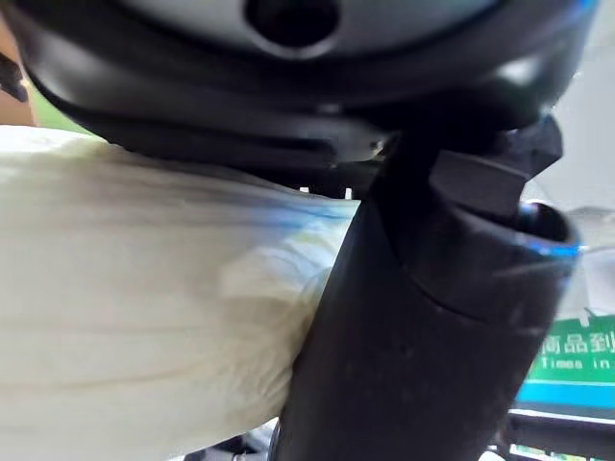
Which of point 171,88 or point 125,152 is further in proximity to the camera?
point 125,152

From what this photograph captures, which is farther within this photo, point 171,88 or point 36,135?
point 36,135

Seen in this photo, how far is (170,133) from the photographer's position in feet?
0.192

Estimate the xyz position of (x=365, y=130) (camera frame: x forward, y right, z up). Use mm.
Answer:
(53, 9, 22)

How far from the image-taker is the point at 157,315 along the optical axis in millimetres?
65

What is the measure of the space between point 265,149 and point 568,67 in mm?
54

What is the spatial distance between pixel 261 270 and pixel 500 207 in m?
0.053

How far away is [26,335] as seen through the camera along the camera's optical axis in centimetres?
5.7

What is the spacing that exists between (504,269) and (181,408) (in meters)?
0.072

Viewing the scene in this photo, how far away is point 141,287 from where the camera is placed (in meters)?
0.065

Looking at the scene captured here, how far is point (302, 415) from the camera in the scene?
6.4cm

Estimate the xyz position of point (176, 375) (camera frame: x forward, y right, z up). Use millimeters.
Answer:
(65, -32, -29)

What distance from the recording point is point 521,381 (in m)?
0.051

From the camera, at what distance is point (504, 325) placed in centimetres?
4.8

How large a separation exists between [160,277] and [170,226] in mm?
12

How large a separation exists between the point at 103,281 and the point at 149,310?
0.45 inches

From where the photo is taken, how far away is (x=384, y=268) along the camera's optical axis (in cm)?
5.1

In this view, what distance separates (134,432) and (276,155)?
0.225 ft

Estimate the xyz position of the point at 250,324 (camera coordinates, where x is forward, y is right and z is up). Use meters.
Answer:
(0.070, -0.017, -0.019)

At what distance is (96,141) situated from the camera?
0.070 metres
